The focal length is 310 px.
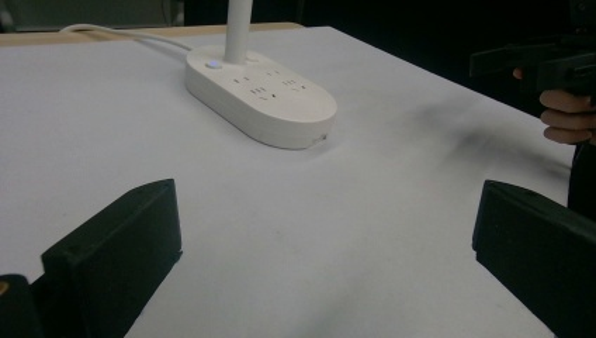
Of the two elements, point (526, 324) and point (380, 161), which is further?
point (380, 161)

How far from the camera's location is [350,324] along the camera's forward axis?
16.5cm

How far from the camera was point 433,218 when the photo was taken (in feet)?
0.81

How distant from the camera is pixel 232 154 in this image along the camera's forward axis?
257 mm

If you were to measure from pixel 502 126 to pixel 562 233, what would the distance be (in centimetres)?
45.5

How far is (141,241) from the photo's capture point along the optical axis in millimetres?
70

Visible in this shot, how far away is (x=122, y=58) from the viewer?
34.9 centimetres

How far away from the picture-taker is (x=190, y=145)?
0.25 m

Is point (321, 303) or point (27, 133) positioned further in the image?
point (27, 133)

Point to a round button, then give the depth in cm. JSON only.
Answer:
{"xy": [212, 65], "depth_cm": 30.7}

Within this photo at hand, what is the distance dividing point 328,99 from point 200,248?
19.4cm

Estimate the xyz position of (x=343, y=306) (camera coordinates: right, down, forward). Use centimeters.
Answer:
(2.6, 7.7, 17.2)

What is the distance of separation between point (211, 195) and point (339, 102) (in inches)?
8.86

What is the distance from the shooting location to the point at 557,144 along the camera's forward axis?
430 mm

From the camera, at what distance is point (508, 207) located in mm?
71

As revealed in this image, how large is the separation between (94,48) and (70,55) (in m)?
0.03

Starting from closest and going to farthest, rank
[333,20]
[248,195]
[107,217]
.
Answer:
1. [107,217]
2. [248,195]
3. [333,20]

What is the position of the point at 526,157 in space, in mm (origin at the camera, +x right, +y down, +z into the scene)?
(284, -15, 376)
